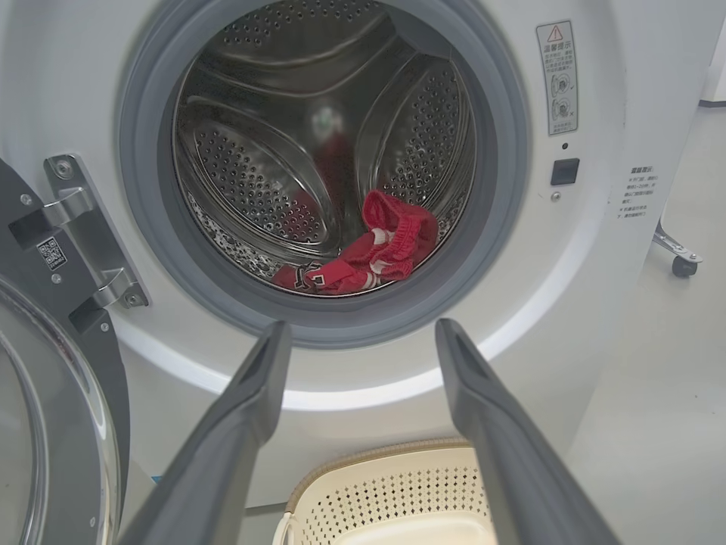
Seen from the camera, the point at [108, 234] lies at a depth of 27 centimetres.
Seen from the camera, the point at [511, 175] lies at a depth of 29 centimetres.
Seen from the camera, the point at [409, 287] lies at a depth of 37 centimetres.
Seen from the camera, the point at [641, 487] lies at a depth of 49 centimetres.
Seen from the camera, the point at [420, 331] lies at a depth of 37 centimetres.
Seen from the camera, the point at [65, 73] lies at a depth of 22 centimetres.
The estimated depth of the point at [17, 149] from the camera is 23 centimetres.
